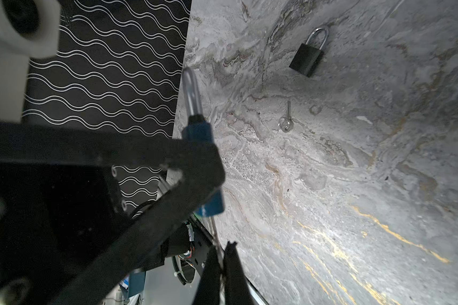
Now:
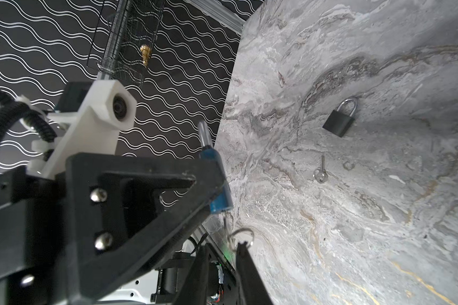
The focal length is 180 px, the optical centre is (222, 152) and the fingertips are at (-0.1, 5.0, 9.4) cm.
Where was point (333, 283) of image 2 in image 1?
[295, 231]
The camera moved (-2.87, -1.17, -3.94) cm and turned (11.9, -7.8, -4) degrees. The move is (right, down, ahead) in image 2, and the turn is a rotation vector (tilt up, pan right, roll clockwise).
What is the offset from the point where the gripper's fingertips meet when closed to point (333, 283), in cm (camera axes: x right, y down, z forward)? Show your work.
Same point in image 1: (295, 231)
Lens distortion: small, but non-square pixels can throw off triangulation
Depth by eye ≈ 22.2 cm
Right of the camera ≈ 13.8 cm
Down from the camera ≈ 15.1 cm
Offset = (right, down, depth) - fingertips = (13.8, 15.1, 22.2) - (-0.1, 5.0, 9.4) = (13.9, 10.1, 12.8) cm
Is that point where the fingertips would close? no
